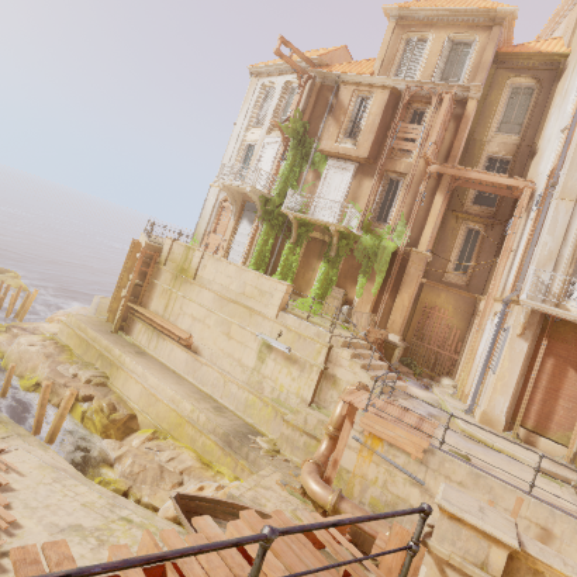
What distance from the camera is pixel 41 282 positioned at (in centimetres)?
4367

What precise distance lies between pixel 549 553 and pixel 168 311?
65.2 feet

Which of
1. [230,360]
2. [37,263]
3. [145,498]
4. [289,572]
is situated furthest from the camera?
[37,263]

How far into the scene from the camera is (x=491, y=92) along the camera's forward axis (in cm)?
2347

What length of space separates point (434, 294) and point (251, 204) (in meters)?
11.2

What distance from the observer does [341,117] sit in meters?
24.0

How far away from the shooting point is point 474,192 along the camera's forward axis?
23.7 metres

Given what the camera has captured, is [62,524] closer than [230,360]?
Yes

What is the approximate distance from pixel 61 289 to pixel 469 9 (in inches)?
1632

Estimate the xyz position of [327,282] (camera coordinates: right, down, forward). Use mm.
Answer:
(1881, -445, 23832)

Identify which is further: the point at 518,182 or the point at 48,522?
the point at 518,182

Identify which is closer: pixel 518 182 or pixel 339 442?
pixel 339 442

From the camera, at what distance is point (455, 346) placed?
23.0m

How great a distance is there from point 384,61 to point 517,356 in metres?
16.2

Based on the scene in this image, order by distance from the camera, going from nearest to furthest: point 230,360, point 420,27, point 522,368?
point 522,368
point 230,360
point 420,27

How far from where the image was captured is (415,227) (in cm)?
2277

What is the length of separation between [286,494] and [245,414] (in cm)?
474

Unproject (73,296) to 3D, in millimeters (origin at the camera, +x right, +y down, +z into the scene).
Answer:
(-21533, 742, 43220)

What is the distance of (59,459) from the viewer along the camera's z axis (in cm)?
1565

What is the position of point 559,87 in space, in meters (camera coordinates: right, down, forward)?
(12.49, -9.45, 21.63)

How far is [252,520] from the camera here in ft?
15.9

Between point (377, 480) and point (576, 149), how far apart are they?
13.3 metres

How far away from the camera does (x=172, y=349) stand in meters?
21.4
